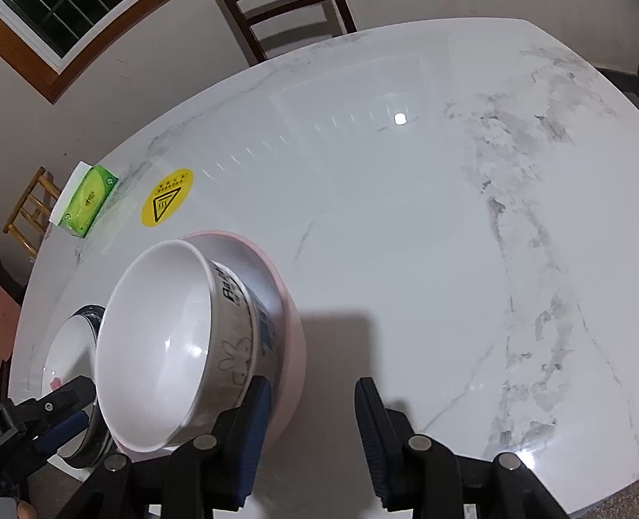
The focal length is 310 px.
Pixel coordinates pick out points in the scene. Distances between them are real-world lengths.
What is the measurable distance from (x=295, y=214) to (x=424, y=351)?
163 mm

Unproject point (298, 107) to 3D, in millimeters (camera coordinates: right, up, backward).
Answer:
(-26, 204, -370)

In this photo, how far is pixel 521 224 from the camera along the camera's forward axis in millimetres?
199

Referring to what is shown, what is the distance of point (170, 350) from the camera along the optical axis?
0.164 meters

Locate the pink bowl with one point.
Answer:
(288,337)

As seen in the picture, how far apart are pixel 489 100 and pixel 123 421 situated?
429 mm

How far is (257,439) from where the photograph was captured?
3.11 inches

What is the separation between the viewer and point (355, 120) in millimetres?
316

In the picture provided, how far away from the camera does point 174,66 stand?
904mm

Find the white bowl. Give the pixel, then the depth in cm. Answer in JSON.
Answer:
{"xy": [157, 346], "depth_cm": 16.3}

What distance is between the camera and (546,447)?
123 millimetres

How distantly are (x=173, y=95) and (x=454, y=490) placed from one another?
1349 millimetres

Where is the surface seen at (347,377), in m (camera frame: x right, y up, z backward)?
(0.019, -0.077, -0.191)

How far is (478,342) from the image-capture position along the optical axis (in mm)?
173

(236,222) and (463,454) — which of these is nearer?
(463,454)

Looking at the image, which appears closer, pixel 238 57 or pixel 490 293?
pixel 490 293

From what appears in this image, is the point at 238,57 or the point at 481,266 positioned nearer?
the point at 481,266

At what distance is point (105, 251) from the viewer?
38.7cm

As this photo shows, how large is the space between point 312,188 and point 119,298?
0.630ft
